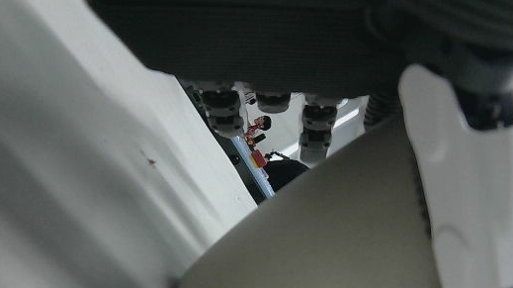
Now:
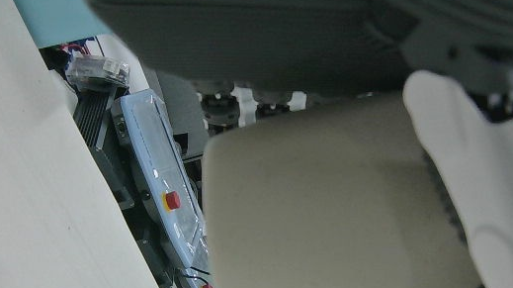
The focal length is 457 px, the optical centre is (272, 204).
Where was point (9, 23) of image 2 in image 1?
hidden
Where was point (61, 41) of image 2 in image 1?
hidden
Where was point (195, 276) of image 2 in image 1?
hidden
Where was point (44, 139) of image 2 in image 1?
[191, 116]
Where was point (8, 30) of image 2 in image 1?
hidden
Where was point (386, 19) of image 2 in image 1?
on the gripper
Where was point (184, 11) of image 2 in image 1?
on the gripper
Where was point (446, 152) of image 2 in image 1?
moved
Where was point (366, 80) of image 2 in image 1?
on the gripper
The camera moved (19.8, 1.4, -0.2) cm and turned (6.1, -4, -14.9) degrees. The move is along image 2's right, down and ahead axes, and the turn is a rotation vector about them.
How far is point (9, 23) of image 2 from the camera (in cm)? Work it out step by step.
Match in image 1: hidden, so can't triangulate
Depth ≈ 44.6 cm
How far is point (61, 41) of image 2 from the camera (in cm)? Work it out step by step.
Match in image 1: hidden, so can't triangulate
Depth ≈ 50.1 cm
